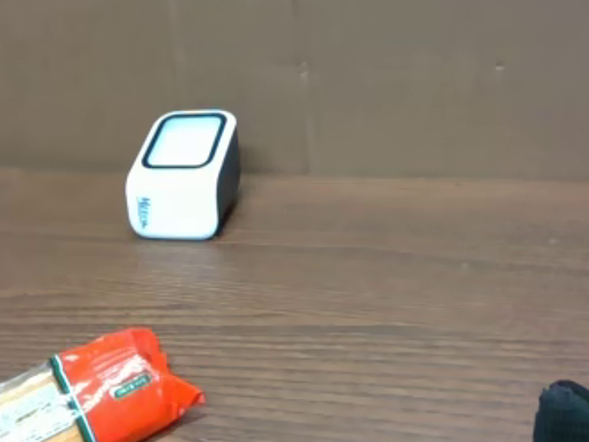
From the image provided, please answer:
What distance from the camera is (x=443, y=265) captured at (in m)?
0.472

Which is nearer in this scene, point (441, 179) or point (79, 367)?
point (79, 367)

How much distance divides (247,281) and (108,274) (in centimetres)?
12.7

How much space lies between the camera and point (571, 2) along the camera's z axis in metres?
0.515

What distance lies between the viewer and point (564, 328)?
396 mm

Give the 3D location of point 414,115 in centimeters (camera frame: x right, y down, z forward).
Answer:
(12.2, -10.9, 60.1)

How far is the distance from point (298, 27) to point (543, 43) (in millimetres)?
233

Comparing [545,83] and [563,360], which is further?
[545,83]

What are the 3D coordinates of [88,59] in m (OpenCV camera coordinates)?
(-0.248, -0.193, 0.675)

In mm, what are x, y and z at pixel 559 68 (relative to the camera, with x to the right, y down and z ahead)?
(244, -141, 543)

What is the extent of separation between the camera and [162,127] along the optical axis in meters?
0.578

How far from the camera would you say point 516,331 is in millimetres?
396

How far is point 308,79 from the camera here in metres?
0.613

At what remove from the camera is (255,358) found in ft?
1.280

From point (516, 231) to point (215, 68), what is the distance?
0.353 m

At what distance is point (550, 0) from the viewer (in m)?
0.519

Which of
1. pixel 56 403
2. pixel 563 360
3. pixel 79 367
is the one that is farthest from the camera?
pixel 563 360

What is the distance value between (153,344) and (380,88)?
36.0cm

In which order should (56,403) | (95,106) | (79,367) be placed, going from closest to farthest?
1. (56,403)
2. (79,367)
3. (95,106)

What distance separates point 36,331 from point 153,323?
0.089 meters

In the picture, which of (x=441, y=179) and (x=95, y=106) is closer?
(x=441, y=179)

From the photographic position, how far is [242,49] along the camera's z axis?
2.024 feet

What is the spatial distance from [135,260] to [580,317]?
356 mm
